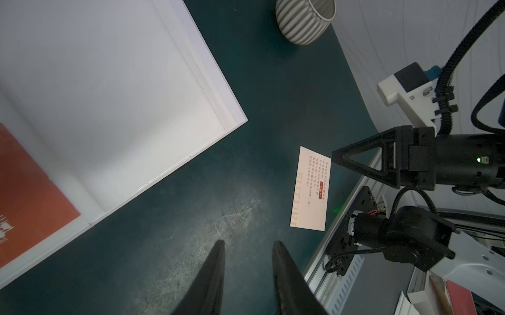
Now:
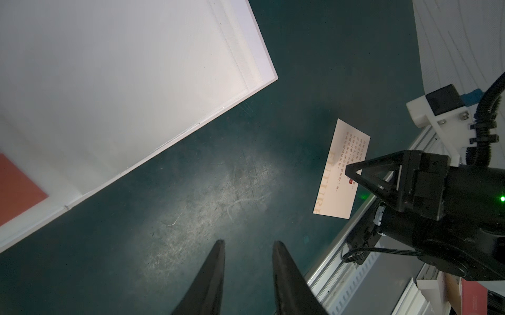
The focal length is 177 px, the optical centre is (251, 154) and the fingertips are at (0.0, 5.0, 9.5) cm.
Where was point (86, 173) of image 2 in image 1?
[106, 194]
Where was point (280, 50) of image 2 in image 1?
[247, 100]
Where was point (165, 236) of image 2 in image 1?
[164, 249]
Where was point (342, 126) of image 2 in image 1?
[305, 152]
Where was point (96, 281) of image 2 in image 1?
[107, 289]
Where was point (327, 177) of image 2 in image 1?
[299, 194]
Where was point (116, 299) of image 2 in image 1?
[122, 308]
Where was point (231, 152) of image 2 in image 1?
[215, 177]
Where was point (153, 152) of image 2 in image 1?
[156, 179]
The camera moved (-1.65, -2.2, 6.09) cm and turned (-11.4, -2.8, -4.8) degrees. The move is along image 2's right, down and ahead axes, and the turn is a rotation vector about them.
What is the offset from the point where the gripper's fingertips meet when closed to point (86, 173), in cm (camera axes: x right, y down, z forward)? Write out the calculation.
Same point in image 1: (106, 194)
Lens distortion: small
With the camera's turn undone = (106, 194) rotated by (11.4, 2.8, 4.8) degrees = (121, 146)
Shift in x = 121 - 86 = 35 px
Pixels from centre = 121 - 251 = -130 px
Depth = (focal length * move right - pixels from centre * move ahead) / shift = (177 * (-1.65) - (-130) * 6.09) / 35 = (-292.05 - (-791.7)) / 35 = 499.65 / 35 = 14.3 cm
Right of the camera = (x - centre x) * depth / focal length = (86 - 251) * 14.3 / 177 = -13.3 cm
Down from the camera = (y - centre y) * depth / focal length = (173 - 154) * 14.3 / 177 = 1.5 cm
Offset = (right, down, depth) - fingertips = (-13.3, 1.5, 14.3) - (0.0, 5.0, 9.5) = (-13.3, -3.5, 4.8) cm
Between the fingers? no
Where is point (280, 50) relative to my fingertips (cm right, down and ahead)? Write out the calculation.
Same point in image 1: (247, 100)
Lens distortion: small
With the camera's turn undone = (247, 100) rotated by (11.4, 2.8, 4.8) degrees = (262, 59)
Shift in x = 262 - 280 = -18 px
Pixels from centre = 262 - 251 = 11 px
Depth = (focal length * move right - pixels from centre * move ahead) / shift = (177 * (-1.65) - 11 * 6.09) / (-18) = (-292.05 - 66.99) / (-18) = -359.04 / (-18) = 19.9 cm
Right of the camera ~ 3.3 cm
Down from the camera ~ -11.0 cm
Offset = (right, down, depth) - fingertips = (3.3, -11.0, 19.9) - (0.0, 5.0, 9.5) = (3.3, -16.0, 10.4) cm
Between the fingers? no
